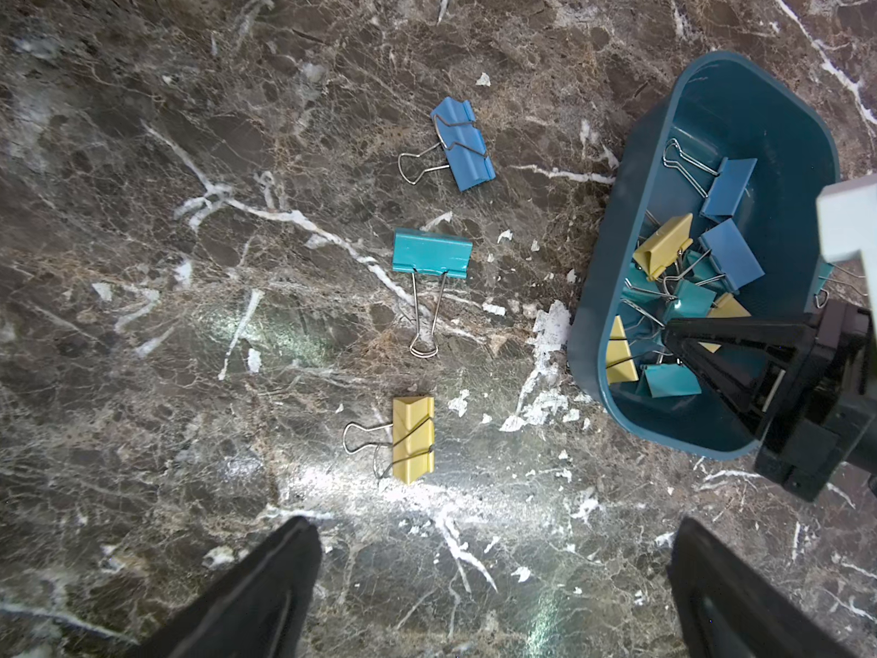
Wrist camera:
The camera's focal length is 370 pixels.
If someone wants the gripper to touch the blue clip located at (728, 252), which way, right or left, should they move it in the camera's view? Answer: Right
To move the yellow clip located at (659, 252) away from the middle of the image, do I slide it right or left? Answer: Right
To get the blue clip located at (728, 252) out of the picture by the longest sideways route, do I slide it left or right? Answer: Left
